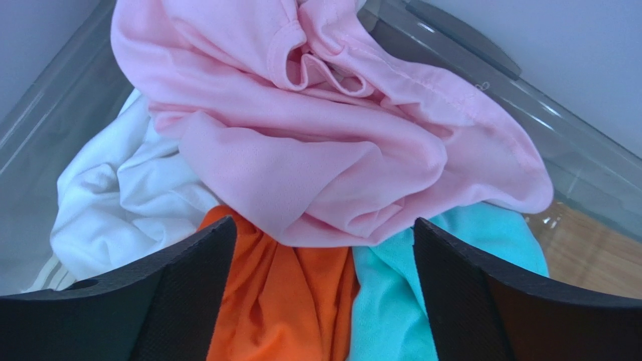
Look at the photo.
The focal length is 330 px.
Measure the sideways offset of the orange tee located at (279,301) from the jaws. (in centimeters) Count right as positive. -2.5
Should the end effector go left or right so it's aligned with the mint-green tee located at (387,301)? right
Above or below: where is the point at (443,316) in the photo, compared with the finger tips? below
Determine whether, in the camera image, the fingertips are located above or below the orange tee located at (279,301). above
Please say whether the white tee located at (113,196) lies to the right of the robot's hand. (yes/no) no
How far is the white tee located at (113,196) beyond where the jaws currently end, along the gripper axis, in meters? 0.059
